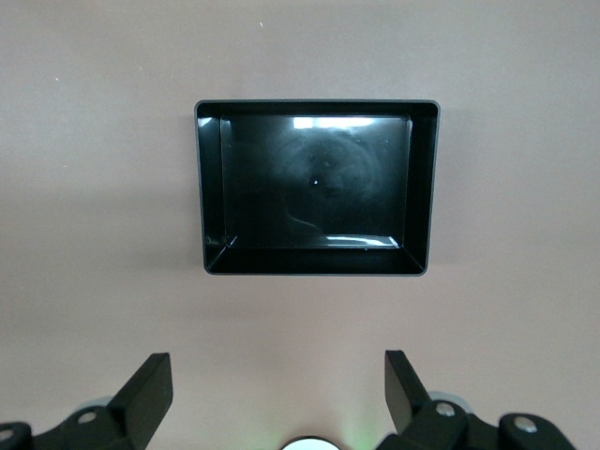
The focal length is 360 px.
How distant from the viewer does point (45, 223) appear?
24.36 inches

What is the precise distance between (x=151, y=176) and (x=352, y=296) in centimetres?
39.7

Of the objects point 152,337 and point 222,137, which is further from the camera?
point 152,337

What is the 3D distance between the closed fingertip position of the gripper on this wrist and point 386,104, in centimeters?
41.5

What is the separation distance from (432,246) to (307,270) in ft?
0.76

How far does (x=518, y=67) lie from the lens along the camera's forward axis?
54.4 centimetres

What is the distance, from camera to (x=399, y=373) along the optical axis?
12.7cm

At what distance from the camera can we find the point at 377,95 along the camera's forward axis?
22.09 inches

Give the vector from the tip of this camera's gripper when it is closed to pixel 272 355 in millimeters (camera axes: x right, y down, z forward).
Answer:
(-44, 178, 503)

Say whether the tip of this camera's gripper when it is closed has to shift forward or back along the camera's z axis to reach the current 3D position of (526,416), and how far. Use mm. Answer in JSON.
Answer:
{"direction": "back", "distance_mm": 67}

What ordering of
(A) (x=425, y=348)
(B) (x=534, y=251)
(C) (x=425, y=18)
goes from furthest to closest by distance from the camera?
(A) (x=425, y=348) > (B) (x=534, y=251) > (C) (x=425, y=18)

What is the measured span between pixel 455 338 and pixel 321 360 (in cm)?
24.5

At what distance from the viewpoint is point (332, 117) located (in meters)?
0.57

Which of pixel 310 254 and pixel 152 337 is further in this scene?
pixel 152 337

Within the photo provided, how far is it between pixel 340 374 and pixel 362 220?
0.29 m

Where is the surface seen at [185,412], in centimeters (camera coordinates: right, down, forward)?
(-22.8, 36.1, 69.9)

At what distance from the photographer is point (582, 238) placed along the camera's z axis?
0.60 metres

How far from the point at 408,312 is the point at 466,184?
24.1 cm

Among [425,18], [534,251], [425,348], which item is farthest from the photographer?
[425,348]

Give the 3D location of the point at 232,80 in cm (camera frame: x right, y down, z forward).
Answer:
(-10.9, -22.7, 56.0)

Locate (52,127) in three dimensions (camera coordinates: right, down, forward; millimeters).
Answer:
(-405, -159, 581)

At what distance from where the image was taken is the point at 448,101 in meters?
0.56

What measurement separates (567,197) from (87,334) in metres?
0.87

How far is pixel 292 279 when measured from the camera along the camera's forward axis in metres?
0.63

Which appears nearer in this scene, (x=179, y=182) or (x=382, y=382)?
(x=179, y=182)

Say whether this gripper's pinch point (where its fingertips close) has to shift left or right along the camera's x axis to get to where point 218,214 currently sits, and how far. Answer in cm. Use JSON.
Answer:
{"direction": "left", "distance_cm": 12.2}

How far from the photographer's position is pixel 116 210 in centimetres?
61.1
